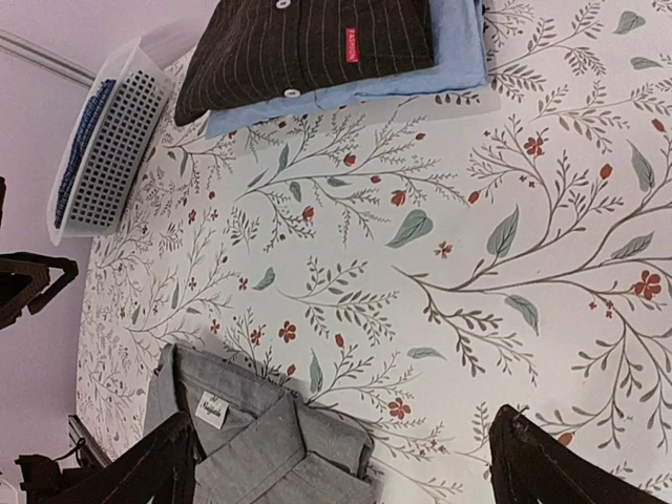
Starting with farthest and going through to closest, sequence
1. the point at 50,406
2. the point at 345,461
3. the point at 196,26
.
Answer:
the point at 50,406
the point at 196,26
the point at 345,461

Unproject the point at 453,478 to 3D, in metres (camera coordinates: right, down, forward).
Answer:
(0.068, 0.135, 0.175)

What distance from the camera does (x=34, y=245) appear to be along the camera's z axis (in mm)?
540

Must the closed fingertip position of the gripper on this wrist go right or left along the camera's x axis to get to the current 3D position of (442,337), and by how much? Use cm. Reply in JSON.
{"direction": "right", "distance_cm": 6.0}

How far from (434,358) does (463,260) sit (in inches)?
2.39

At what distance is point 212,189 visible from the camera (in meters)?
0.369

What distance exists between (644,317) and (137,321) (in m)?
0.513

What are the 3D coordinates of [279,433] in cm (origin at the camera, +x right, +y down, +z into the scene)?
(-4.0, 12.6, 22.3)

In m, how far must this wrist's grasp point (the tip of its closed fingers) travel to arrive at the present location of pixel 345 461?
0.137

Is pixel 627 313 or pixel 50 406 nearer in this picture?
pixel 627 313

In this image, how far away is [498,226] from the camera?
0.196 metres

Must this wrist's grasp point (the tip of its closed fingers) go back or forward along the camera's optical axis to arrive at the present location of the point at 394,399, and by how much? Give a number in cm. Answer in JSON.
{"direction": "forward", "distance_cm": 11.6}

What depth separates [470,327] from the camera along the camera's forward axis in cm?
19.3

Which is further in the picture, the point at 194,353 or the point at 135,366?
the point at 135,366

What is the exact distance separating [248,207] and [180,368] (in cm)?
16.1

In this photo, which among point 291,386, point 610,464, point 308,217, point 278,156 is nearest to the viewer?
point 610,464

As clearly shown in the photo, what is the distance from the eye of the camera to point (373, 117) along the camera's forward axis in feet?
0.869

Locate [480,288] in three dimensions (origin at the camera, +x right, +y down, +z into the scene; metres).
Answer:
(0.082, 0.022, 0.194)

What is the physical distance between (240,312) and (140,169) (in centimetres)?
37.2

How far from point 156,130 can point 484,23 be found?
50.2 centimetres

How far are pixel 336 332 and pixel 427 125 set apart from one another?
15.8 centimetres

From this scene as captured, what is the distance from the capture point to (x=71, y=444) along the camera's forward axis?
0.545 meters

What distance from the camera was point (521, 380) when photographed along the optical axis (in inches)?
6.66

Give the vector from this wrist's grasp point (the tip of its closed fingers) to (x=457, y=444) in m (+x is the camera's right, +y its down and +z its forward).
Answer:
(0.068, 0.061, 0.087)

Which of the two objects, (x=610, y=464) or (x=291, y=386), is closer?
(x=610, y=464)

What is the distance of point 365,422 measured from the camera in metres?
0.215

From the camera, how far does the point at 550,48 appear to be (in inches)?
7.51
